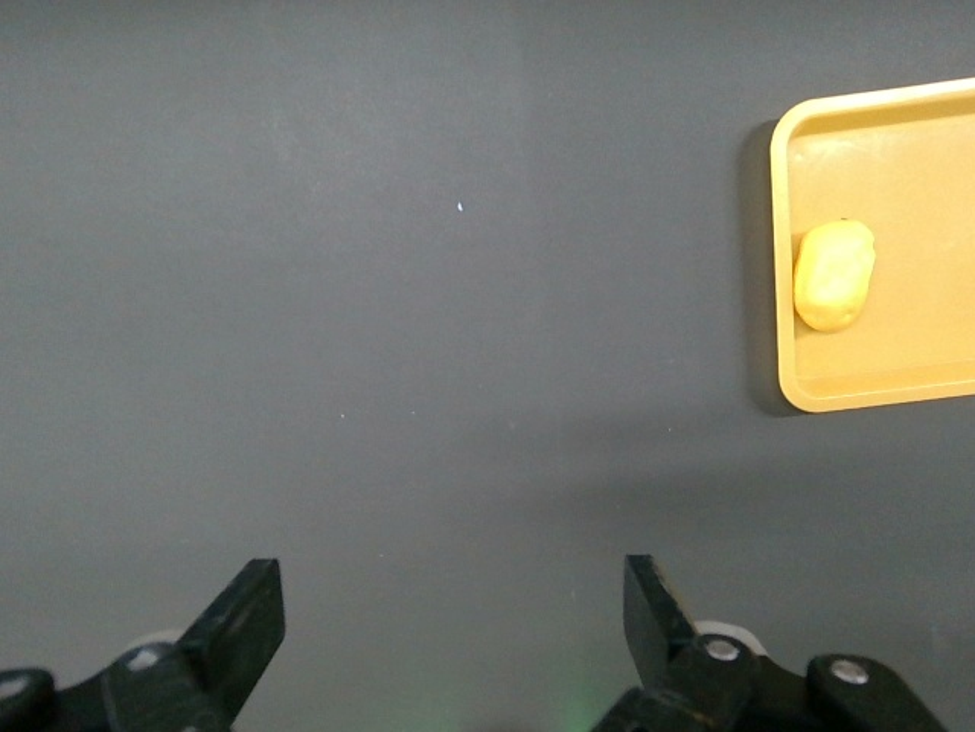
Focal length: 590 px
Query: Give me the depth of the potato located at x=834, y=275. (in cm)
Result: 48
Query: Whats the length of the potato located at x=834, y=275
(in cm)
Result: 9
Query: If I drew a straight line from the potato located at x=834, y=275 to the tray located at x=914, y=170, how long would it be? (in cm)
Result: 13
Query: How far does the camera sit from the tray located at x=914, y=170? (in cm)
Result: 51
